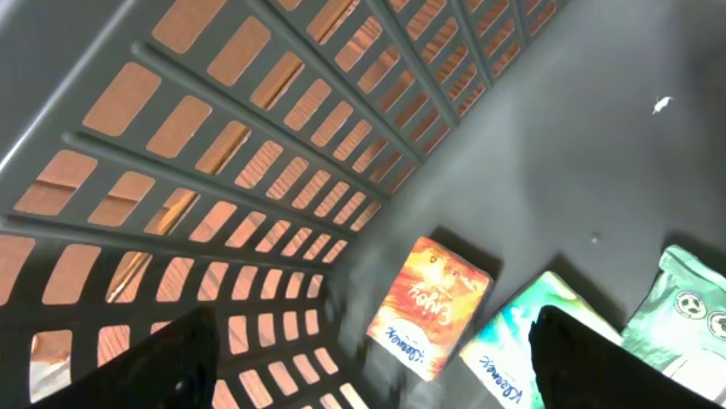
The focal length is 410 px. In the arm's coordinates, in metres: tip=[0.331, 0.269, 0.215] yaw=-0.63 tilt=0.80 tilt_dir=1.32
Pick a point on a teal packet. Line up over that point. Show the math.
Teal packet: at (519, 335)
Spot straight below the gripper: (467, 312)
Offset right in the image ≈ 0.028 m
Offset up in the image ≈ -0.012 m
Image right, in the arm's axes = (cos(yaw), sin(yaw)) = (cos(-0.63), sin(-0.63)) = (0.808, -0.589)
Image up, in the arm's axes = (-sin(yaw), cos(yaw)) = (0.589, 0.808)
Move = offset right · image right + offset up · image up = 0.028 · (0.808, -0.589) + (-0.012) · (0.589, 0.808) = (0.016, -0.026) m
New position = tip + move = (0.331, 0.269) + (0.016, -0.026) = (0.347, 0.243) m
Length of the move = √(0.016² + (-0.026)²) = 0.031 m
Lined up before moving (within 0.02 m)? 0.031 ≥ 0.02, so no
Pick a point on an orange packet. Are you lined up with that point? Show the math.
Orange packet: at (430, 305)
Spot straight below the gripper: (467, 312)
Offset right in the image ≈ -0.022 m
Offset up in the image ≈ 0.004 m
Image right, in the arm's axes = (cos(yaw), sin(yaw)) = (cos(-0.63), sin(-0.63)) = (0.808, -0.589)
Image up, in the arm's axes = (-sin(yaw), cos(yaw)) = (0.589, 0.808)
Move = offset right · image right + offset up · image up = -0.022 · (0.808, -0.589) + 0.004 · (0.589, 0.808) = (-0.015, 0.016) m
New position = tip + move = (0.331, 0.269) + (-0.015, 0.016) = (0.316, 0.285) m
Length of the move = √((-0.015)² + 0.016²) = 0.022 m
Lined up (within 0.02 m)? 0.022 ≥ 0.02, so no
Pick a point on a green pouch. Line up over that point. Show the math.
Green pouch: at (709, 324)
Spot straight below the gripper: (467, 312)
Offset right in the image ≈ 0.117 m
Offset up in the image ≈ -0.003 m
Image right, in the arm's axes = (cos(yaw), sin(yaw)) = (cos(-0.63), sin(-0.63)) = (0.808, -0.589)
Image up, in the arm's axes = (-sin(yaw), cos(yaw)) = (0.589, 0.808)
Move = offset right · image right + offset up · image up = 0.117 · (0.808, -0.589) + (-0.003) · (0.589, 0.808) = (0.093, -0.071) m
New position = tip + move = (0.331, 0.269) + (0.093, -0.071) = (0.424, 0.198) m
Length of the move = √(0.093² + (-0.071)²) = 0.117 m
Lined up before moving (within 0.02 m)? 0.117 ≥ 0.02, so no
